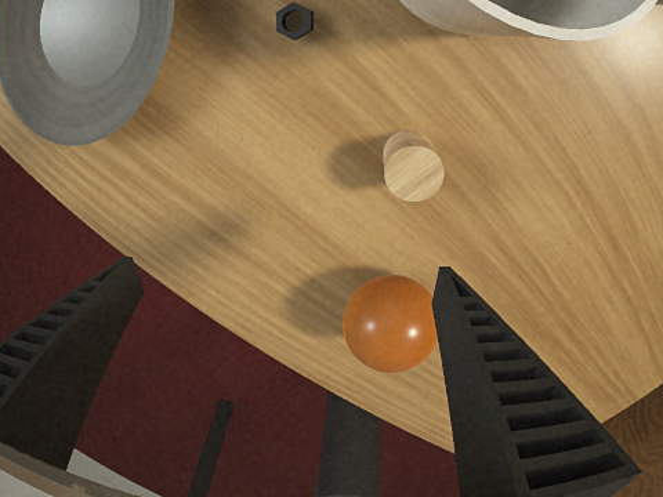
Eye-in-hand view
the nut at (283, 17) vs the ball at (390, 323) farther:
the ball
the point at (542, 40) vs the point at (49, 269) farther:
the point at (49, 269)
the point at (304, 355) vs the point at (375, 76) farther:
the point at (304, 355)
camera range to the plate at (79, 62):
163 mm
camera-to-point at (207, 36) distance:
159 mm
